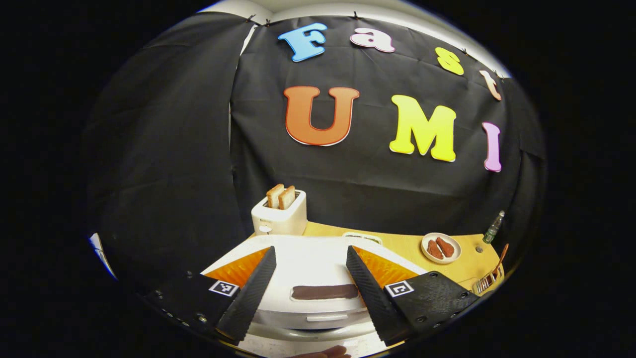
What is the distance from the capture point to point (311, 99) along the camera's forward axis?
578mm

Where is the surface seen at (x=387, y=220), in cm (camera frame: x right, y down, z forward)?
(31.6, 19.6, 64.3)

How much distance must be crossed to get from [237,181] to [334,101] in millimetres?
607

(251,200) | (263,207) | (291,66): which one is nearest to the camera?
(263,207)

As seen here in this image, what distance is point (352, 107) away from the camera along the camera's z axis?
560 millimetres

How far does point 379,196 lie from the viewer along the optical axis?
62.6 centimetres

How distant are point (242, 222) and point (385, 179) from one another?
2.480ft

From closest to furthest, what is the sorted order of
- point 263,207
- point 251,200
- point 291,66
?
1. point 263,207
2. point 291,66
3. point 251,200

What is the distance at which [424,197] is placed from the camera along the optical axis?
571 millimetres

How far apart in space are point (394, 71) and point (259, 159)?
2.488 feet

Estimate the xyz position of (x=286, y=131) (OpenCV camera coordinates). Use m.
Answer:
(-0.129, -0.237, 0.625)

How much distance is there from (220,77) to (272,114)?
1.116 feet

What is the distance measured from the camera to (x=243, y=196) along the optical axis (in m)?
0.73

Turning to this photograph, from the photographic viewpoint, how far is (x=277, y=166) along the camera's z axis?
0.66 m

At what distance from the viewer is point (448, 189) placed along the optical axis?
0.52 m

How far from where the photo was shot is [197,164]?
0.50 metres

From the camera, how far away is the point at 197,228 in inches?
20.74

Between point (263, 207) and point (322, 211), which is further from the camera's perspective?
point (322, 211)

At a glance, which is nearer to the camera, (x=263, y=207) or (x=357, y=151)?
(x=263, y=207)

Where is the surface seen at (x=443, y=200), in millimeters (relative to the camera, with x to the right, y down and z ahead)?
(577, 99, 548)

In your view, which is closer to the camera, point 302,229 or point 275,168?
point 302,229

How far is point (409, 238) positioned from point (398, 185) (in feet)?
0.84

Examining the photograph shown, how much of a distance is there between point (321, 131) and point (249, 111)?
1.142ft
